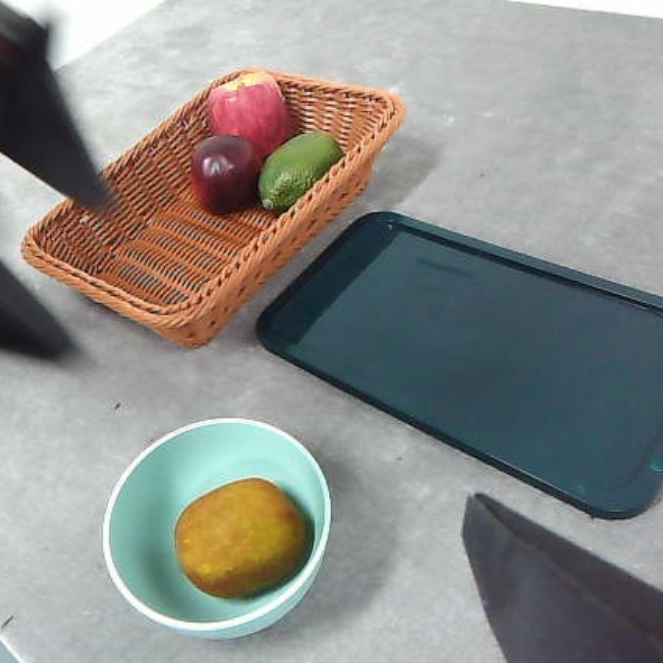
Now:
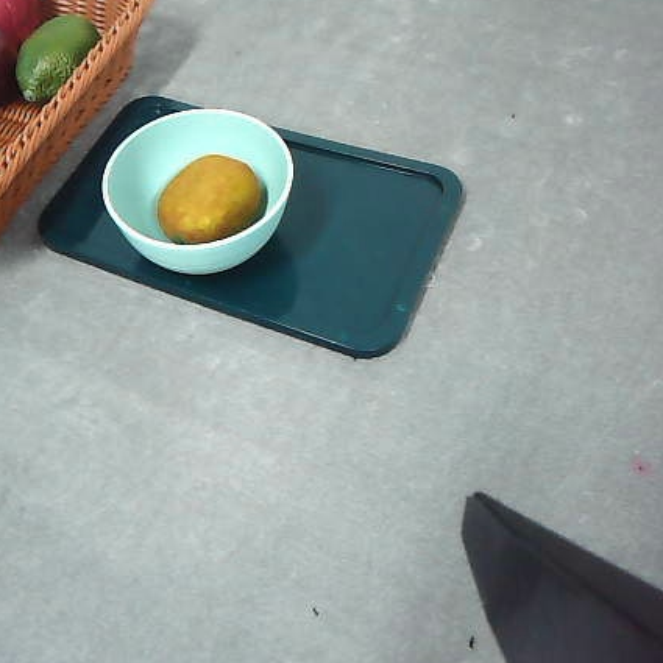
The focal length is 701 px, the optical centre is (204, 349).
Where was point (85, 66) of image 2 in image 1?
[325, 180]
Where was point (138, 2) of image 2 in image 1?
[385, 123]
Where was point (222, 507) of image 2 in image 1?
[415, 658]
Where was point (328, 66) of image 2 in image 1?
[582, 194]
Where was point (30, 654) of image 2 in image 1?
out of view
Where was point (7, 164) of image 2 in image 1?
[239, 265]
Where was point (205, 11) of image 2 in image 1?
[450, 134]
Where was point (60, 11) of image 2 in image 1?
[306, 128]
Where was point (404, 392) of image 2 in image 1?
[652, 568]
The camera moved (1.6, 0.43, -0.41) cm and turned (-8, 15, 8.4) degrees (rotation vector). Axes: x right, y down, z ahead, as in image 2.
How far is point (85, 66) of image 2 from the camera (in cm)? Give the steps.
In image 1: (325, 180)
Lens distortion: small
Corrected for the turn = (325, 180) rotated by (8, -15, -8.4) degrees = (107, 70)
Disparity in x = 107 - 85 = 22 px
Pixels from centre = 107 - 204 = -97 px
Depth = (focal length · move right - pixels from centre · move ahead) / disparity = (701 · 1.6 - (-97) · (-0.41)) / 22 = (1121.6 - 39.77) / 22 = 1081.83 / 22 = 49.2 cm
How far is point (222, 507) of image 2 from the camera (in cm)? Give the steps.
In image 1: (415, 658)
Lens distortion: small
Corrected for the turn = (415, 658) rotated by (8, -15, -8.4) degrees = (252, 518)
Disparity in x = 252 - 222 = 30 px
Pixels from centre = 252 - 204 = 48 px
Depth = (focal length · move right - pixels from centre · move ahead) / disparity = (701 · 1.6 - 48 · (-0.41)) / 30 = (1121.6 - (-19.68)) / 30 = 1141.28 / 30 = 38.0 cm
